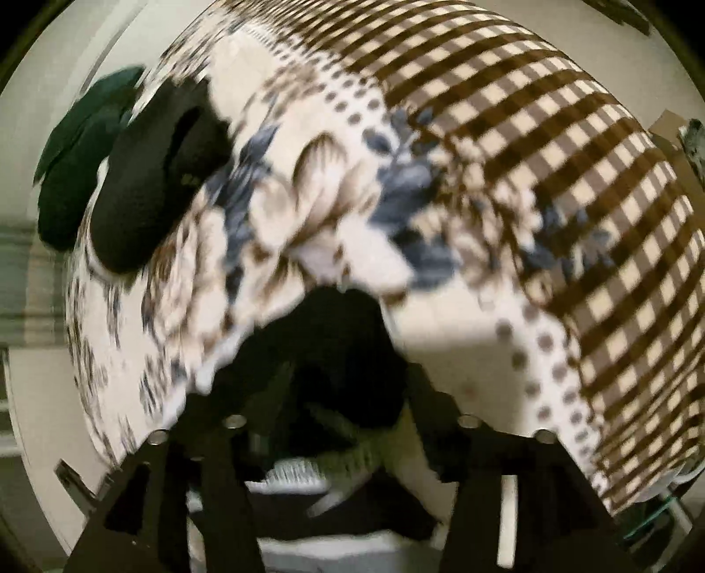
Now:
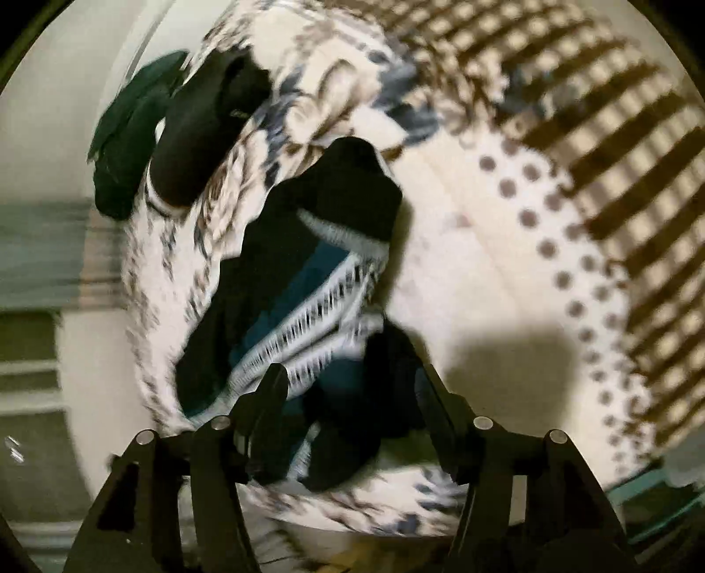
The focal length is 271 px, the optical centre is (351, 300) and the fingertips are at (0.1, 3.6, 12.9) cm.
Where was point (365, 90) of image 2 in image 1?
[358, 192]
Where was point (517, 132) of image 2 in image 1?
[541, 295]
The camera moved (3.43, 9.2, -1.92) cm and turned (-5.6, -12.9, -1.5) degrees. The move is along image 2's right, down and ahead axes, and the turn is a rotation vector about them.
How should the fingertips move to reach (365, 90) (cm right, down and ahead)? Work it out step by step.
In image 1: (358, 192)
Lens distortion: too large to triangulate
Estimated depth: about 18.4 cm
Right of the camera: about 1.1 cm
Down from the camera: about -18.3 cm
Offset = (right, down, depth) - fingertips = (1.1, -18.3, 18.4) - (0.1, 3.6, 12.9) = (1.0, -21.9, 5.5) cm
Would the fingertips close on that exact spot? no
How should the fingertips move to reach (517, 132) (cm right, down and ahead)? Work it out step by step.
In image 1: (541, 295)
Lens distortion: too large to triangulate
Estimated depth: about 12.0 cm
Right of the camera: about 10.2 cm
Down from the camera: about -10.3 cm
Offset = (right, down, depth) - fingertips = (10.2, -10.3, 12.0) - (0.1, 3.6, 12.9) = (10.1, -13.9, -0.9) cm
Would the fingertips close on that exact spot? no
